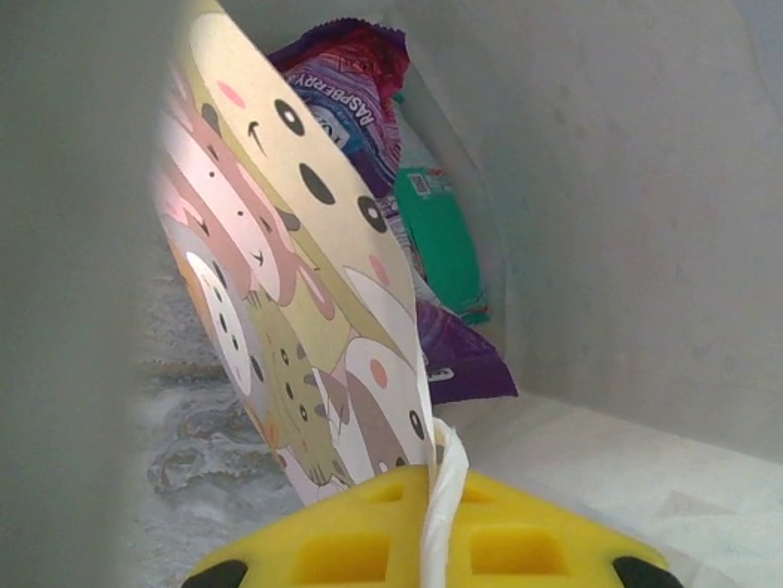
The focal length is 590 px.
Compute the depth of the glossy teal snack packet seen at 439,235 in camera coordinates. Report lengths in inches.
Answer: 12.0 inches.
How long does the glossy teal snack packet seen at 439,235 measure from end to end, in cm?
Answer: Best guess, 9.3 centimeters.
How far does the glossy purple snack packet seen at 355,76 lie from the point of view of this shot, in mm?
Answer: Looks like 195 millimeters.
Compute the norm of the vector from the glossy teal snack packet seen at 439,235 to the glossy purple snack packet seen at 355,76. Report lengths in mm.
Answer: approx 124 millimeters
